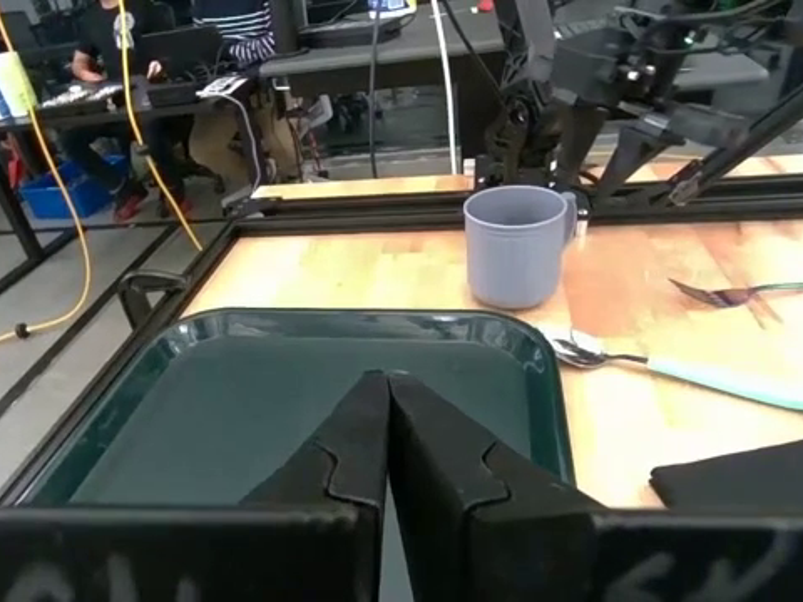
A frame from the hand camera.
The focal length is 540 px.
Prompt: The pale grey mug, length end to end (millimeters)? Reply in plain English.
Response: 112mm, roughly.

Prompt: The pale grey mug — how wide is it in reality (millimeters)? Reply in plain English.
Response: It measures about 80mm.

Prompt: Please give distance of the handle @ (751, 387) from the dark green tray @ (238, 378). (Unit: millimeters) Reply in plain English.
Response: It's about 386mm.

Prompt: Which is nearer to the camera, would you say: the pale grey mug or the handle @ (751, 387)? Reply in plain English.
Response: The handle, it seems.

